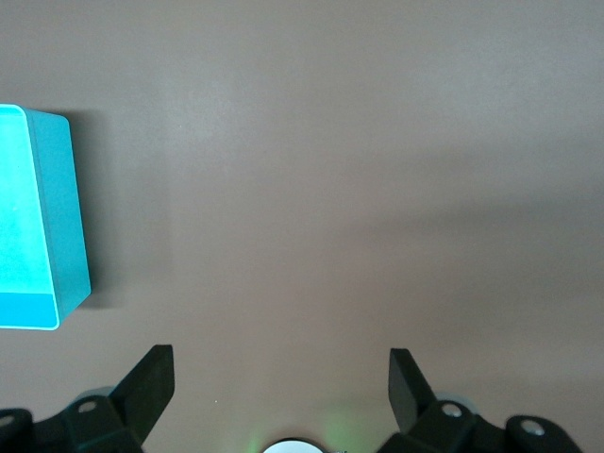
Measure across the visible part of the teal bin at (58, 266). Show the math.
True span ≈ 31.8 cm
Edges: (45, 113), (45, 328)
Span in pixels = 328 - 113 = 215 px
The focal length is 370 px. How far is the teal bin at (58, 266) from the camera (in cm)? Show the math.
Distance = focal length · true span / span in pixels = 370 · 31.8 / 215 = 54.7 cm
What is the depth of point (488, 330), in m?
0.636
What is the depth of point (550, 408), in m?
0.673
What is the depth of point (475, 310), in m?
0.627
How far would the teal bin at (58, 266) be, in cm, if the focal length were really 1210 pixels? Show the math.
Distance = focal length · true span / span in pixels = 1210 · 31.8 / 215 = 179.0 cm
